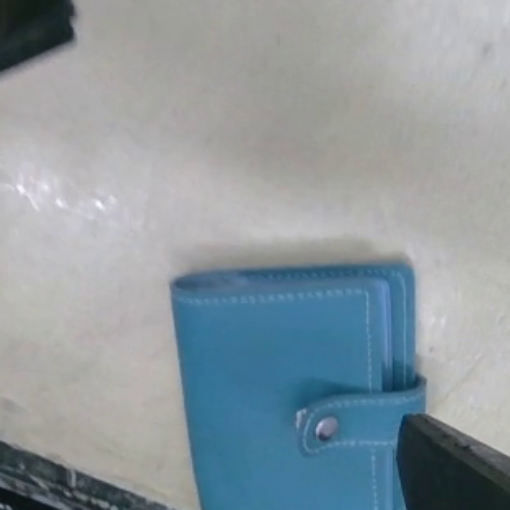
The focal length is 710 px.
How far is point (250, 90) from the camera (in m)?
0.225
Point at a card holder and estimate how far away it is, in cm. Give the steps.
Location: (302, 380)
Endpoints: (186, 413), (424, 400)
Size in pixels = sqrt((424 - 186)^2 + (413 - 400)^2) = 238 px
Real size ≈ 8.2 cm
Depth = focal length * real size / size in pixels = 710 * 8.2 / 238 = 24.5 cm
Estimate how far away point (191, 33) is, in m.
0.221
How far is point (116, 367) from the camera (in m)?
0.274
